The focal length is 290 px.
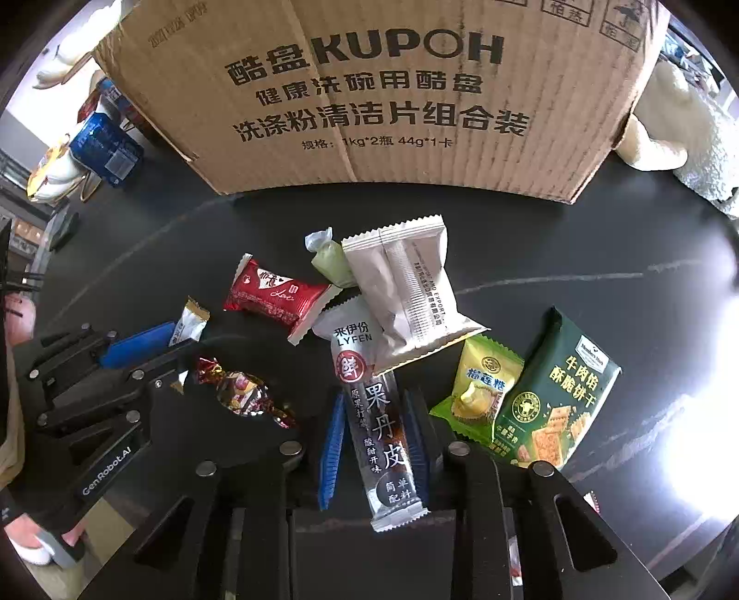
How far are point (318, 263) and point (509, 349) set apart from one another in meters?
0.100

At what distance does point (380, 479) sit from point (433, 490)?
4.5cm

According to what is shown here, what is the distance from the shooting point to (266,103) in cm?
8.9

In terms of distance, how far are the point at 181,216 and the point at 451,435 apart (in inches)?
9.16

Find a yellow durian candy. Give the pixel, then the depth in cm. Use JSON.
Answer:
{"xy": [480, 393], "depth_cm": 10.7}

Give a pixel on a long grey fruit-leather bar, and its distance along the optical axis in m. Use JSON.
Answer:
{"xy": [380, 425], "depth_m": 0.110}

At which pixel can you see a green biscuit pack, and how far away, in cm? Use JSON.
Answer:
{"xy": [558, 397], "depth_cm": 10.1}

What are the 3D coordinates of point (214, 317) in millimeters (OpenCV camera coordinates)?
(-95, 0, 151)

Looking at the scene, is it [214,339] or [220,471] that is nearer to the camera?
[220,471]

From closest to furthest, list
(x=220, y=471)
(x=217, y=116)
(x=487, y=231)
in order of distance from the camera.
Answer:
(x=220, y=471)
(x=217, y=116)
(x=487, y=231)

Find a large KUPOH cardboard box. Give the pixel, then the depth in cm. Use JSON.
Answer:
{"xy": [383, 93], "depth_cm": 8.5}

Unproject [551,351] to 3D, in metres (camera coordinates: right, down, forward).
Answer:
(0.078, 0.015, 0.107)

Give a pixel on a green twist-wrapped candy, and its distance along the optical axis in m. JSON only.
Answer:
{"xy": [330, 263], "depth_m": 0.133}

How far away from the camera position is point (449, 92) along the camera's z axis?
79 millimetres

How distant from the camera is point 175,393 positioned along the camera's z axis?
145mm

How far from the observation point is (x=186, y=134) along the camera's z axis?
10.1cm

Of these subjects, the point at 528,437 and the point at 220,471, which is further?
the point at 528,437

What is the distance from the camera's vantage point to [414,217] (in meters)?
0.141

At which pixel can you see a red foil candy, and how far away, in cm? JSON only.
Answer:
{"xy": [243, 393], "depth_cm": 12.1}

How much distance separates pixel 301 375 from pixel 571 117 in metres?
0.170

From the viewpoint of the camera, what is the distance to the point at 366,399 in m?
0.113

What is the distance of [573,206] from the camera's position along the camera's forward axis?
12.8cm

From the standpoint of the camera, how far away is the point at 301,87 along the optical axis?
0.082m
